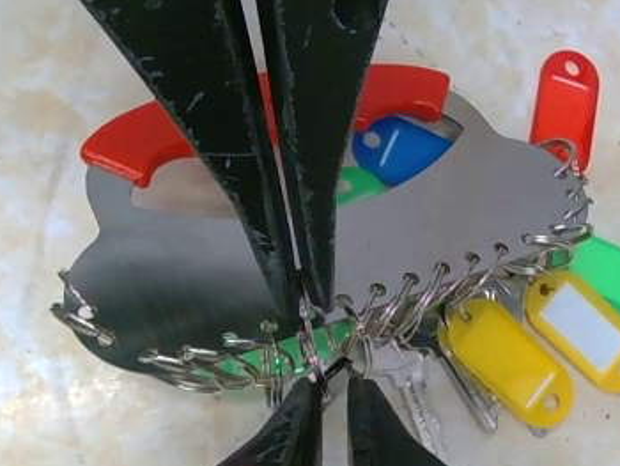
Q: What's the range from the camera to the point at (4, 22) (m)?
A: 0.219 metres
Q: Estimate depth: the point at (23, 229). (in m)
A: 0.204 metres
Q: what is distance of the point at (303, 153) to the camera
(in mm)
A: 118 millimetres
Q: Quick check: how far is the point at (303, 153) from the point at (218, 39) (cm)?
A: 2.6 centimetres
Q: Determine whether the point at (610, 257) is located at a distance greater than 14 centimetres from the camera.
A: Yes
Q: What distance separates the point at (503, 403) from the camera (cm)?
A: 20.9 centimetres
